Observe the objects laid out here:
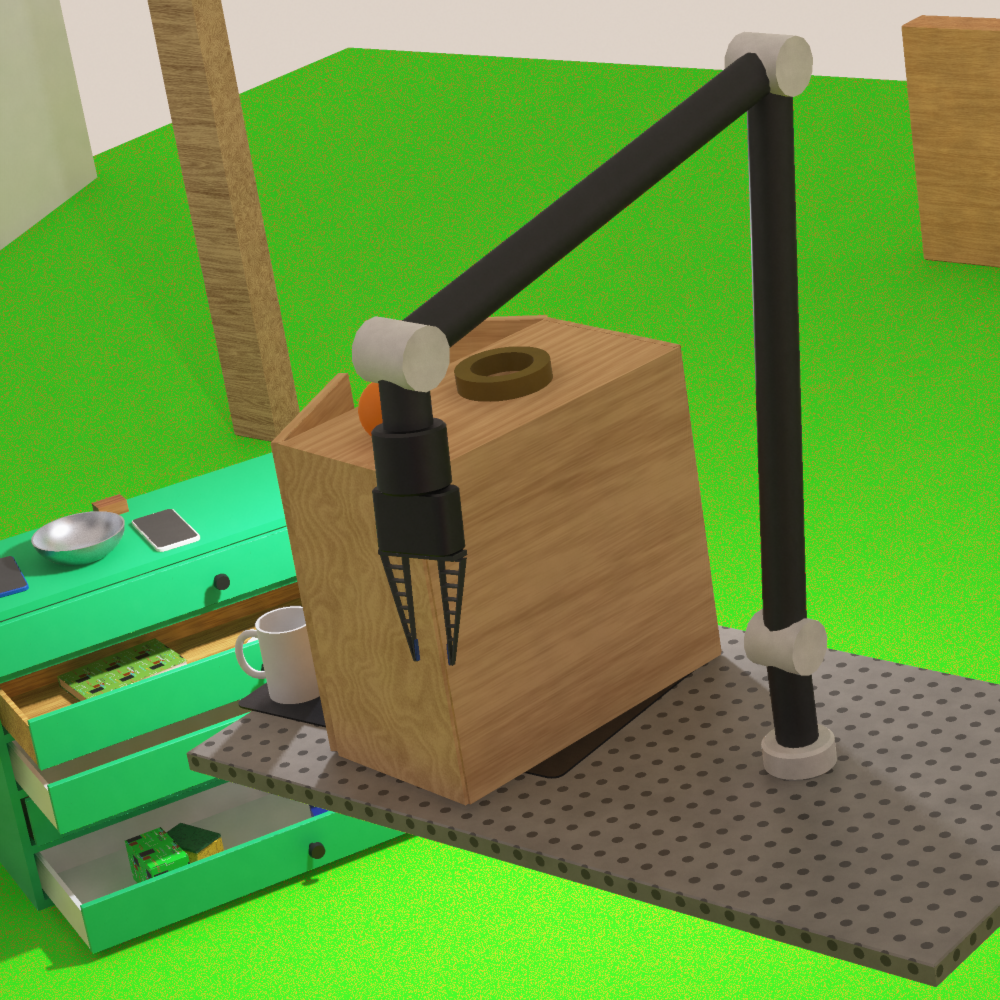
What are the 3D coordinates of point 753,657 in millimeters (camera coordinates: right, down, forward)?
(285, 177, 3221)

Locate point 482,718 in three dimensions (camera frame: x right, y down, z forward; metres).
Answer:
(-0.020, 0.251, 3.291)

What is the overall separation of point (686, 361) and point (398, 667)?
3321mm

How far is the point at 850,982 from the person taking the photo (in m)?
4.129

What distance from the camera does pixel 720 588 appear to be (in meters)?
5.405

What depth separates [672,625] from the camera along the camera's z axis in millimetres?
3487

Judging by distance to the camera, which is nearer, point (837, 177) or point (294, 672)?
point (294, 672)

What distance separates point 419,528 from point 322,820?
1.944 m

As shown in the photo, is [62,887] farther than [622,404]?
Yes

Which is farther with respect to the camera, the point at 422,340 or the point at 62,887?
the point at 62,887

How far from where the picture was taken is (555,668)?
3.359 m

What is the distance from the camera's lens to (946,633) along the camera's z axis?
200.56 inches

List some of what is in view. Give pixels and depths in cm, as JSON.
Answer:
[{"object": "mug", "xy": [283, 656], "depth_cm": 358.7}]

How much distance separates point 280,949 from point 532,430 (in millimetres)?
1471

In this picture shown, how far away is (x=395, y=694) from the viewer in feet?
10.906

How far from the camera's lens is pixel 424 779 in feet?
10.981

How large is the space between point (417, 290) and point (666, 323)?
0.794 meters

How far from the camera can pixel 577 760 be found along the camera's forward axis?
11.035ft
